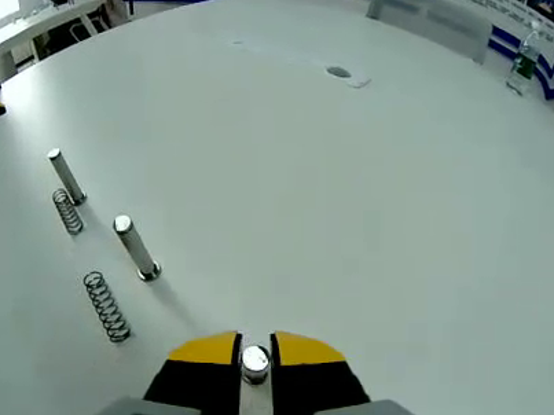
Is the surface at <418, 318> more distant from the camera than 7 cm? Reply YES or NO.

YES

Tell me how far into the scene the surface at <162, 198> sits, measured from the camera. Reply in plain English.

It's roughly 23.0 cm from the lens.

How far is the surface at <77, 37> from me, looking through this camera? Reply in plain English.

Roughly 156.3 cm.

Length of the straight line joining the surface at <162, 198> and the surface at <462, 11>? Reply in plain English.

Best guess: 96.2 cm.

Quick one: how much further out is the surface at <462, 11> than the surface at <124, 357>? Reply in plain English.

Roughly 45.4 cm.

Find the distance between the surface at <147, 190> and the camera. Reply in plain English.

23.4 cm or so.

Camera-to-surface at <50, 120> range? Reply in plain English.

Estimated at 30.6 cm.

What distance is there between the surface at <124, 357> and the surface at <50, 120>? Reply in plain English.

Looks like 35.3 cm.

